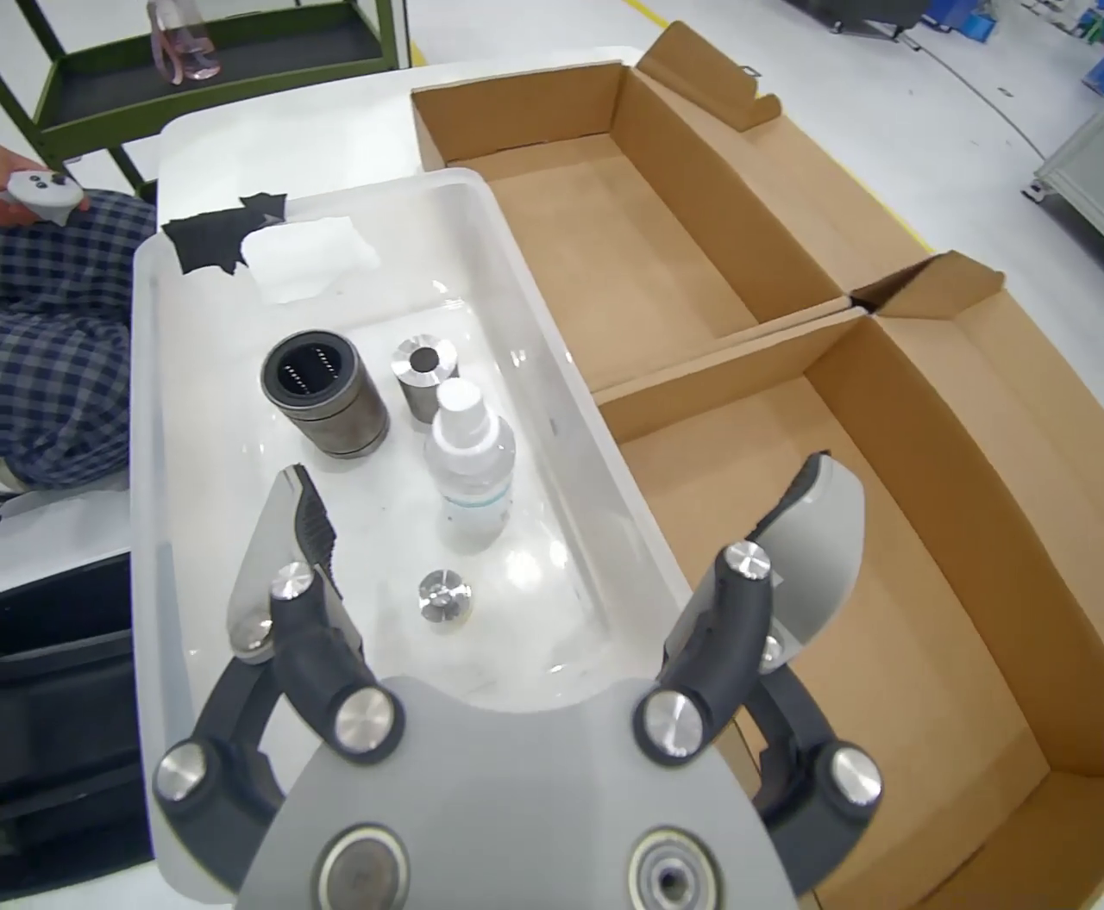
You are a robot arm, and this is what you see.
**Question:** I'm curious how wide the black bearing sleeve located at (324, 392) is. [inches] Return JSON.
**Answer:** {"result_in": 1.9}

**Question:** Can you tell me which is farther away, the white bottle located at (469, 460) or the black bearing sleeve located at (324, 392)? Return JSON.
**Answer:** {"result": "black bearing sleeve"}

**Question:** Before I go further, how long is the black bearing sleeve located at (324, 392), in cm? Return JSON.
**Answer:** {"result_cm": 8.0}

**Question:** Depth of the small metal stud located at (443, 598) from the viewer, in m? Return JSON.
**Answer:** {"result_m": 0.196}

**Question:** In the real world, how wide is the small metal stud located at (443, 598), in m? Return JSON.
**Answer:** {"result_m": 0.024}

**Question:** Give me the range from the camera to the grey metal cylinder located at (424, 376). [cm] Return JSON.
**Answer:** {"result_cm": 24.0}

